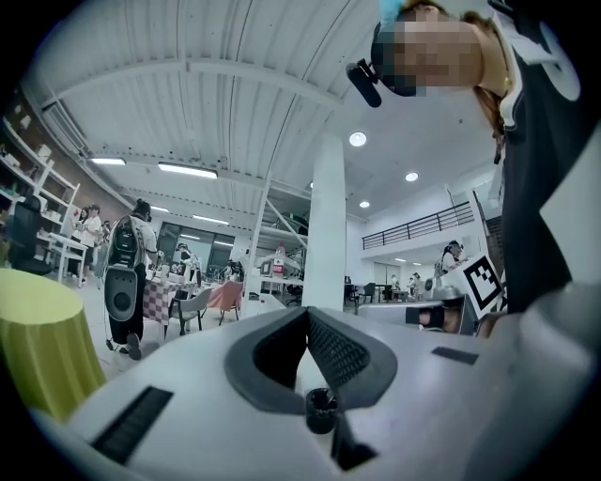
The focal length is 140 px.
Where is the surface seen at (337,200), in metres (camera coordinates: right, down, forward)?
(0.296, -0.356, 1.263)

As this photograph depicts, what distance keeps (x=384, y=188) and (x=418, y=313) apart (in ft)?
23.591

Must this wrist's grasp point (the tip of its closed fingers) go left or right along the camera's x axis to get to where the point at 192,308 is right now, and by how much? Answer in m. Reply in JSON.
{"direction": "left", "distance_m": 1.260}

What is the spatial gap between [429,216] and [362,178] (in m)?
3.380

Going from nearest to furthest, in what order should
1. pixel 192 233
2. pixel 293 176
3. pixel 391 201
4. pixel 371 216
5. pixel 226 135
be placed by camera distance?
pixel 226 135 < pixel 293 176 < pixel 192 233 < pixel 391 201 < pixel 371 216

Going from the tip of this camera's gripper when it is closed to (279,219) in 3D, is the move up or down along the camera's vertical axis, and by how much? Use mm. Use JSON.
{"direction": "up", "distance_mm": 251}

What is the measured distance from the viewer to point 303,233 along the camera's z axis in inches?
56.78

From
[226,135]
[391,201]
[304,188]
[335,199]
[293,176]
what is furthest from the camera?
[391,201]

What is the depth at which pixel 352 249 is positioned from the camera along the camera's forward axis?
23.602 feet

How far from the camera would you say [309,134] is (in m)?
1.760

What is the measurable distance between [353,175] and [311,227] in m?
5.270

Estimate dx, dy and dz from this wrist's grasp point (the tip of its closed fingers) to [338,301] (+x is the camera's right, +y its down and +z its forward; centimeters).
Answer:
(25.2, 44.2, 93.3)

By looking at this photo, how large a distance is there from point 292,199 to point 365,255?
6.848 m

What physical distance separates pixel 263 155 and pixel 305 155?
0.738m

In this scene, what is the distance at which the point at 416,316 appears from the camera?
0.404 ft

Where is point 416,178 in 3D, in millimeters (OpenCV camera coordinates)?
(4757, -2616, 4841)

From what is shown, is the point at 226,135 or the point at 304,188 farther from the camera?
the point at 304,188

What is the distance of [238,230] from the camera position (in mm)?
4859

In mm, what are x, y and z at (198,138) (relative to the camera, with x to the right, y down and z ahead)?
(-1793, -1681, 1712)

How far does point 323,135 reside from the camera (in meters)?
1.450

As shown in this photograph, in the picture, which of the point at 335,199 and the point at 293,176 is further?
the point at 293,176

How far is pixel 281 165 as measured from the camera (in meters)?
2.404

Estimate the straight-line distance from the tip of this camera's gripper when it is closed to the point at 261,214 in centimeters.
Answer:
116.7

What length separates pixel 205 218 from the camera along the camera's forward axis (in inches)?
169.74

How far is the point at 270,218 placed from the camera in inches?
77.95

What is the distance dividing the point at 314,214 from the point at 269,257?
64.0 cm

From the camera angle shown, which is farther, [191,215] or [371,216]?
[371,216]
